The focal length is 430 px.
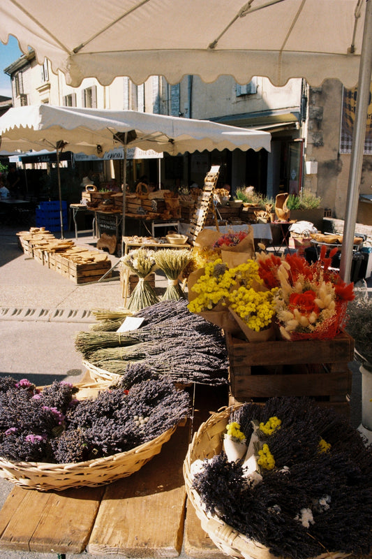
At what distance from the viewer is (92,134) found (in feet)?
25.3

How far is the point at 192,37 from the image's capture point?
260 centimetres

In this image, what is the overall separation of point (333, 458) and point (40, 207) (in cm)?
1277

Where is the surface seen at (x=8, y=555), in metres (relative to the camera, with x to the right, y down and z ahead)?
(-0.95, 1.48, 2.28)

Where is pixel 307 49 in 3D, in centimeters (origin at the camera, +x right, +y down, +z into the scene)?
(78, -147, 273)

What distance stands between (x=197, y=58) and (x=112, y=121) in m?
3.74

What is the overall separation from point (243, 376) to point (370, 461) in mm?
580

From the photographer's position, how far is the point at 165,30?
2502 millimetres

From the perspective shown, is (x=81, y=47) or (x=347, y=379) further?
(x=81, y=47)

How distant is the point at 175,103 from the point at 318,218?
344 inches

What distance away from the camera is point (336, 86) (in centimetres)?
1211

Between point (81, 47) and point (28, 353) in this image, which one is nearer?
point (81, 47)

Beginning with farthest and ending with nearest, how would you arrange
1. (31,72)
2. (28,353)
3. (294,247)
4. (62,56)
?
1. (31,72)
2. (294,247)
3. (28,353)
4. (62,56)

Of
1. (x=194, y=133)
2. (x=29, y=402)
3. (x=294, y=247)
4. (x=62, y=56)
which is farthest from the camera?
(x=294, y=247)

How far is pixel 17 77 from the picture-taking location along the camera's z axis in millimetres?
27125

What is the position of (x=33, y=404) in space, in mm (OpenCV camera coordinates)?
(-594, 487, 1651)

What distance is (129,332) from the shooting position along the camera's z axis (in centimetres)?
248

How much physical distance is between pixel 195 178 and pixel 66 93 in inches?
379

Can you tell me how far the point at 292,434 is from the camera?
1407 millimetres

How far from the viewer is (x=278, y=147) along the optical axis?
1355cm

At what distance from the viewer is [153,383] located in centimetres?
183

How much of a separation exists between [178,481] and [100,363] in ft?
2.81

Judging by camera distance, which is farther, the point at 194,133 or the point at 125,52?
the point at 194,133
